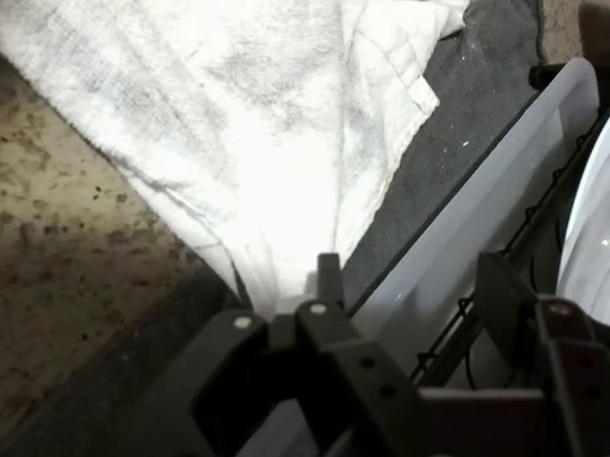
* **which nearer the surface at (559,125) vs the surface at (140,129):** The surface at (140,129).
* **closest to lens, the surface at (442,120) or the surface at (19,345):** The surface at (19,345).
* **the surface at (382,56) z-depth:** 24 cm.
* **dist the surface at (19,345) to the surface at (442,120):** 25 cm.
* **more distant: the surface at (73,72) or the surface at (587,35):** The surface at (587,35).
